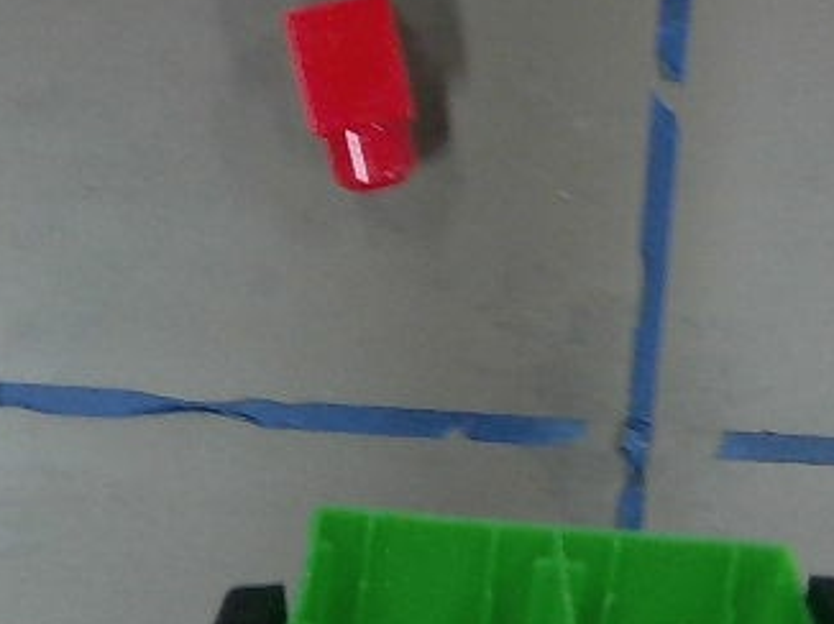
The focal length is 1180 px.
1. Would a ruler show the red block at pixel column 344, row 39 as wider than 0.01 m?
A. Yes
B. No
A.
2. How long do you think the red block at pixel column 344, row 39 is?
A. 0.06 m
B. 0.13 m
A.
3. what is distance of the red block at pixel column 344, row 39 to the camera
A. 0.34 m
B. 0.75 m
A.
